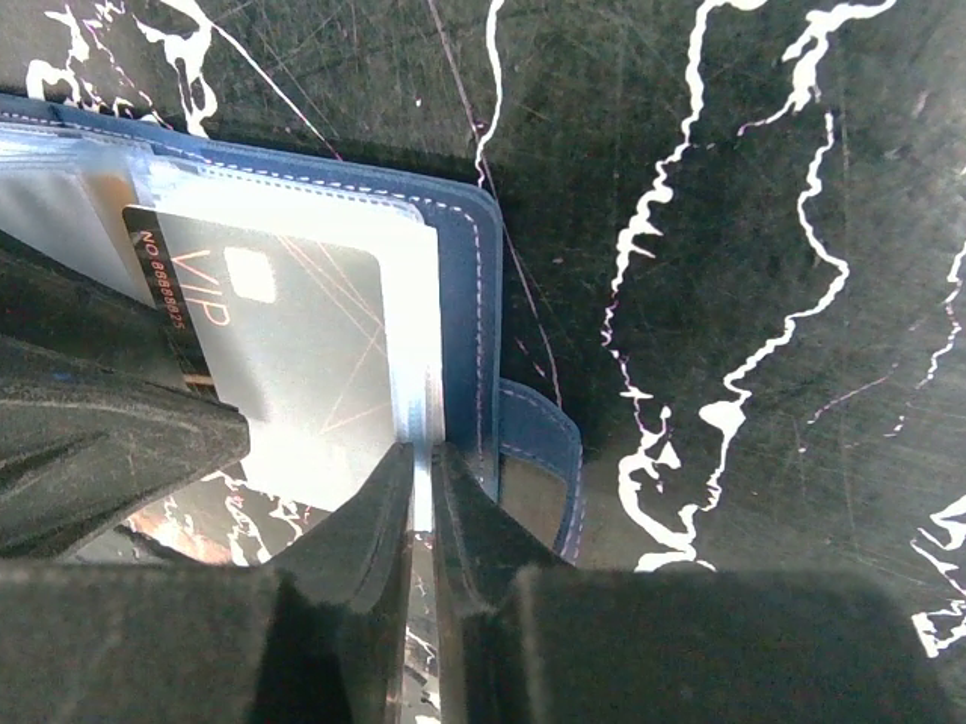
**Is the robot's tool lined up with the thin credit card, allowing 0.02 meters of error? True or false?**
False

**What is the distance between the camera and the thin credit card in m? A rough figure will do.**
About 0.13 meters

